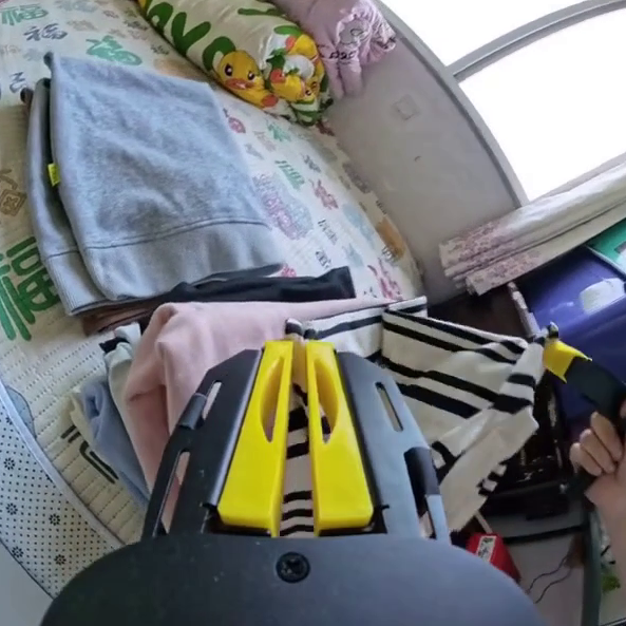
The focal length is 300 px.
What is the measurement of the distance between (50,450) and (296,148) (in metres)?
0.98

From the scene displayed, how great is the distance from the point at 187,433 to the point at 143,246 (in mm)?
274

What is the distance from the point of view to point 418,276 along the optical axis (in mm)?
1269

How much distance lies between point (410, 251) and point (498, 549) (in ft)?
3.94

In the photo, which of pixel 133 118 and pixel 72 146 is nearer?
pixel 72 146

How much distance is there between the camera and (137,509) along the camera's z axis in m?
0.21

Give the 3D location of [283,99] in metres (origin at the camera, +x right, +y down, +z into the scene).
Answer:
(-0.094, -0.726, 0.861)

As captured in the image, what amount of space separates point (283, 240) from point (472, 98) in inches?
51.53

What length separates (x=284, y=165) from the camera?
76.9 centimetres

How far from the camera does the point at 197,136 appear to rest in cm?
36.8

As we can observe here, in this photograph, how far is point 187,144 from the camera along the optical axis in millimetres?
348

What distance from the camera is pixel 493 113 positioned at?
3.554 ft

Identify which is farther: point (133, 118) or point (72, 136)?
point (133, 118)

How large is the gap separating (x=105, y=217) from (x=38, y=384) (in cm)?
17.9

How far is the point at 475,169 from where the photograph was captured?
1.08 meters

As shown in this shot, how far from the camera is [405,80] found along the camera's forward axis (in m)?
1.03

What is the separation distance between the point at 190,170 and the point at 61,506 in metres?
0.38

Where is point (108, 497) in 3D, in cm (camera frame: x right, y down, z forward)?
(-18.9, 16.7, 19.8)

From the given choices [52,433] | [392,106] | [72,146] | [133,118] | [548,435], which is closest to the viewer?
[52,433]

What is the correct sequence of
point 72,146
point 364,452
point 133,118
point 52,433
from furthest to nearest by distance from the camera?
point 133,118 > point 72,146 > point 52,433 > point 364,452

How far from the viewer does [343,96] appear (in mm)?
1129

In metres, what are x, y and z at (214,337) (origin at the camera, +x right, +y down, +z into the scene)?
(-0.059, 0.014, 0.170)

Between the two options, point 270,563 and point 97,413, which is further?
point 97,413
